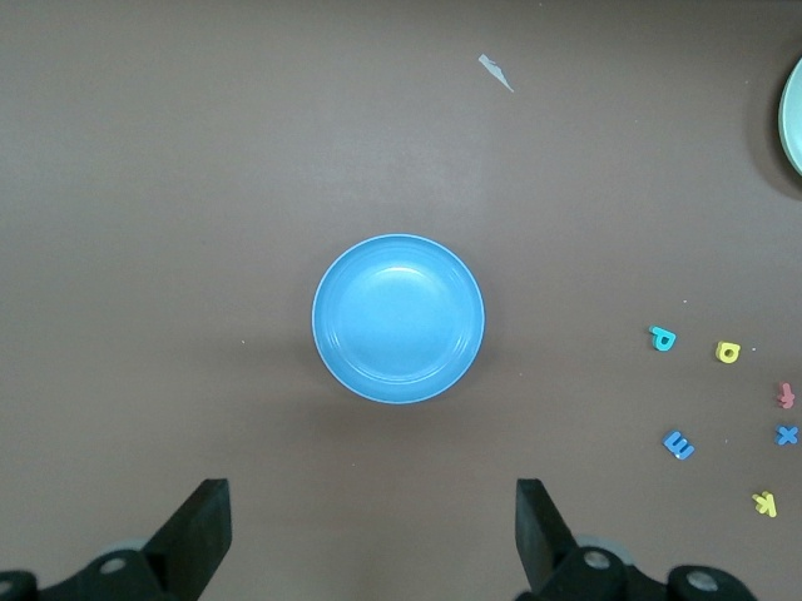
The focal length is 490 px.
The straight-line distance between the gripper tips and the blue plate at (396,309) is 41.6 centimetres.
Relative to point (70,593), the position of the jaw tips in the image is higher.
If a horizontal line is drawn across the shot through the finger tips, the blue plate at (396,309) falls above it.
